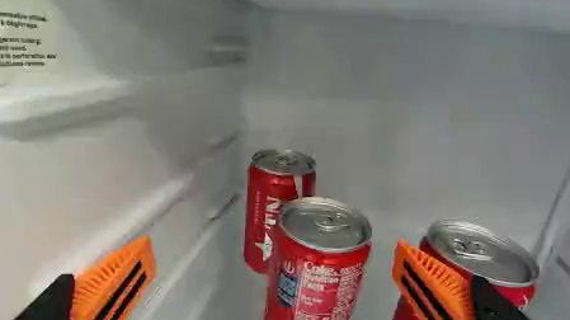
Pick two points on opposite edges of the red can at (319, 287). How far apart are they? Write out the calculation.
Real span ≈ 5.0 cm
Edges: (269, 279), (357, 294)
Span in the image = √((357 − 269)² + (294 − 279)²) = 89 px
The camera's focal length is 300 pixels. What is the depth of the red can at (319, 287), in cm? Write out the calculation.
Depth = focal length × real span ÷ span in the image = 300 × 5.0 ÷ 89 = 16.9 cm
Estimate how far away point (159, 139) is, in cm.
21.4
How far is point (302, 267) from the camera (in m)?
0.160
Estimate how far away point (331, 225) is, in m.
0.173
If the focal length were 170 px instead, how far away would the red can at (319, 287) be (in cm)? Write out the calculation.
Depth = focal length × real span ÷ span in the image = 170 × 5.0 ÷ 89 = 9.6 cm
